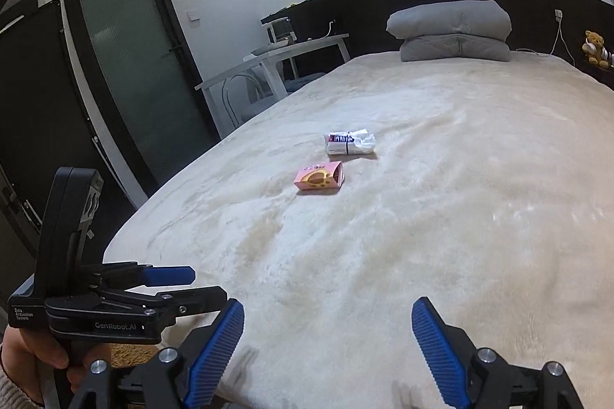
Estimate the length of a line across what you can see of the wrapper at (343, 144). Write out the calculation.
Actual size ≈ 7.6 cm
Edge pixels: (325, 146), (375, 141)
Apparent size = √((375 − 325)² + (146 − 141)²) = 50 px
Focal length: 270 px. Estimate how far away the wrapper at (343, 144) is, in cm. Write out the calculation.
Depth = focal length × actual size ÷ apparent size = 270 × 7.6 ÷ 50 = 41.0 cm
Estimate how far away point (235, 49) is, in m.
1.521
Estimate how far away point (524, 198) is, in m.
0.234
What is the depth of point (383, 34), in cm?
142.4
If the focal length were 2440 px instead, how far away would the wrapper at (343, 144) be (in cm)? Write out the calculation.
Depth = focal length × actual size ÷ apparent size = 2440 × 7.6 ÷ 50 = 370.9 cm
